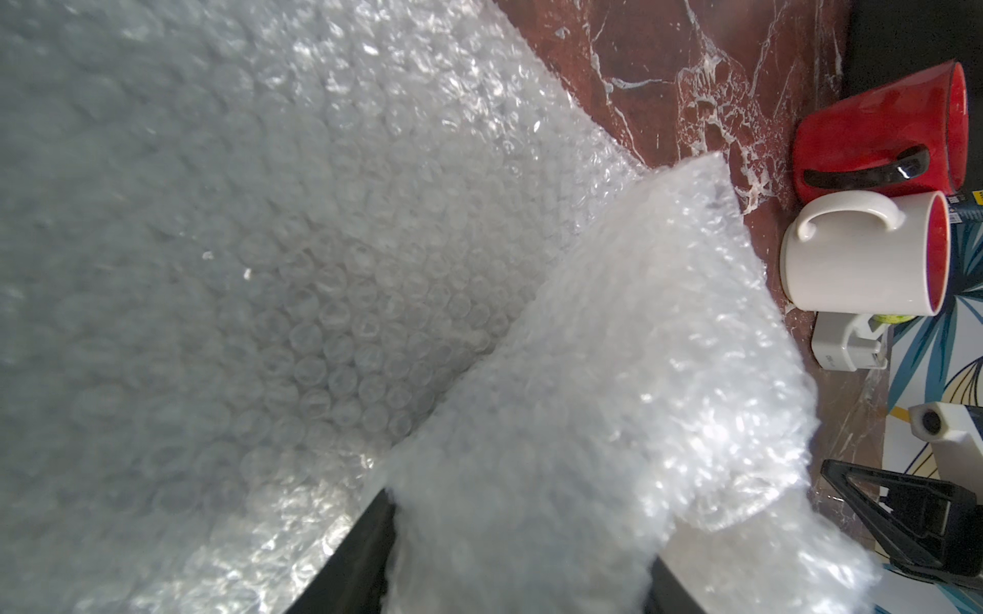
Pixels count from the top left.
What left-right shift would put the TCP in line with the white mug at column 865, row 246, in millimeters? Approximately 276mm to the right.
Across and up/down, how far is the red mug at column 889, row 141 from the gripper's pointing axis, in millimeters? Go 288mm to the right and 75mm up.
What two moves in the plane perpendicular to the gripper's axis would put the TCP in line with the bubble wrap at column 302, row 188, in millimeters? It's 56mm to the left and 71mm up.
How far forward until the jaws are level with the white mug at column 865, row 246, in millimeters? Approximately 180mm.
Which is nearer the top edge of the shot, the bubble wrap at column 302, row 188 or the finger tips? The bubble wrap at column 302, row 188 is closer to the top edge than the finger tips.
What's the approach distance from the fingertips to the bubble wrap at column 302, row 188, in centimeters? 4.4cm forward.
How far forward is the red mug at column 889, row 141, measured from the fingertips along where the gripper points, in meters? I'd say 0.208m.
